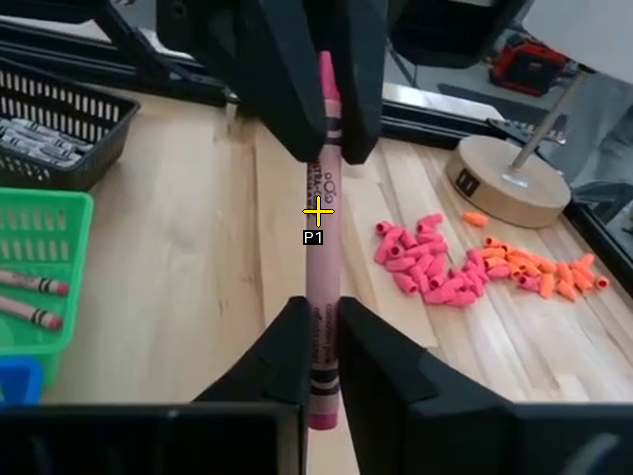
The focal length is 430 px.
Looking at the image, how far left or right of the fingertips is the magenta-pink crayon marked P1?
0.3 cm to the left.
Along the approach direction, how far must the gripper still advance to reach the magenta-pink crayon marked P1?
0.5 cm.
